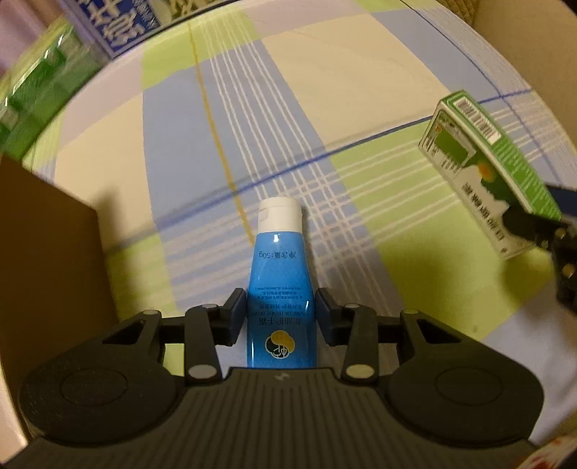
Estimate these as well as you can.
Length of the straight line joining the blue tube at (280, 289) and the plaid cloth at (231, 119), in centimetres?
Answer: ~15.3 cm
Measure the width of the white cap from the image. (in centimetres)
Answer: ~2.8 cm
How far away from the viewer does the plaid cloth sit, in centimetres?
Answer: ~21.6 cm
